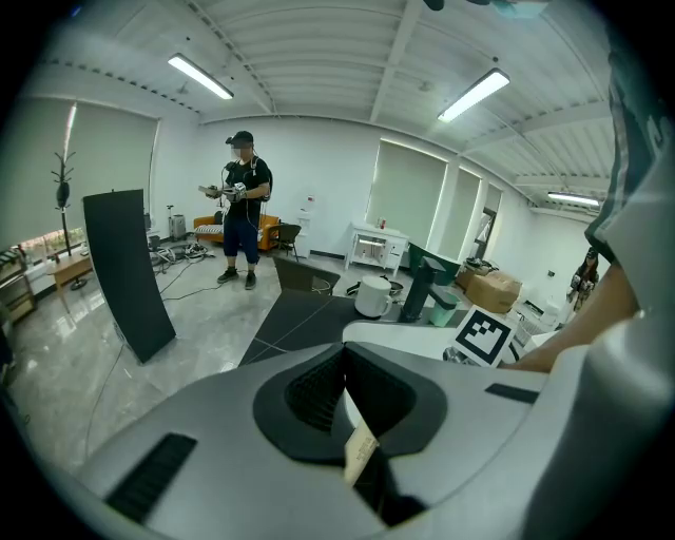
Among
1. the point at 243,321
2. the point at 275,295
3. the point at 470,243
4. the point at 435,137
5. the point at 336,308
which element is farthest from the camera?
the point at 470,243

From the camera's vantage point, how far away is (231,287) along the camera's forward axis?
1.66 metres

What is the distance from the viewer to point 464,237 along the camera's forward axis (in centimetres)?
319.3

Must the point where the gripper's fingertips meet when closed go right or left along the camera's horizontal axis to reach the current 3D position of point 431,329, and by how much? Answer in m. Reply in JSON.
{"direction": "right", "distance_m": 0.265}

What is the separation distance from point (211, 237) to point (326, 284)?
276.7 centimetres

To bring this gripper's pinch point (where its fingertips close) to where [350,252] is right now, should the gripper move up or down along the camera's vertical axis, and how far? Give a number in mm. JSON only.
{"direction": "up", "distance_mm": 273}

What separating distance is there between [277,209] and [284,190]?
39.1 centimetres

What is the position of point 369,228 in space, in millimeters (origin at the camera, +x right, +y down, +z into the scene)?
(532, -650, 2721)

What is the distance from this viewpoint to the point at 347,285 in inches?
88.90

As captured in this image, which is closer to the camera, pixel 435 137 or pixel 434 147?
pixel 435 137

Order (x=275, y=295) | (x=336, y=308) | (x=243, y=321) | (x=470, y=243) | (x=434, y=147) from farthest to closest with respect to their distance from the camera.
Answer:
(x=470, y=243) > (x=434, y=147) > (x=275, y=295) > (x=243, y=321) > (x=336, y=308)

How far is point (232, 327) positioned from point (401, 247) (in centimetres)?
268.6

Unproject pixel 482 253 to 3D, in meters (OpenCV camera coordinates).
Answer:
(3.777, -0.308, 3.363)

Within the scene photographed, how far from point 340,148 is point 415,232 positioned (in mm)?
2285

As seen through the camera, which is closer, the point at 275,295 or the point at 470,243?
the point at 275,295

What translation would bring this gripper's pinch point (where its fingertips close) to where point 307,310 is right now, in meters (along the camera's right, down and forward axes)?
(-0.092, 0.066, 0.294)

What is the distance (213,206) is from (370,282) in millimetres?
3903

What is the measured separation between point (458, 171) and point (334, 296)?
390.9cm

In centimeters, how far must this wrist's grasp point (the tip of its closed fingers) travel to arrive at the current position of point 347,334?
27.9

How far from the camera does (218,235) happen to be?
2.53 metres

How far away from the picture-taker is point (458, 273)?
308.7 cm

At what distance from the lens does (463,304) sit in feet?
7.46

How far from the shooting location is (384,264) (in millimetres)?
2641

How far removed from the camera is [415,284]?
1.437ft

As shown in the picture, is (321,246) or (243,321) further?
(321,246)

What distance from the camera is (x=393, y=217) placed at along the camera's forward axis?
122.01 inches

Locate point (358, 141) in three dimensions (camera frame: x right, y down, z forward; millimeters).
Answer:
(354, -2335, 2553)
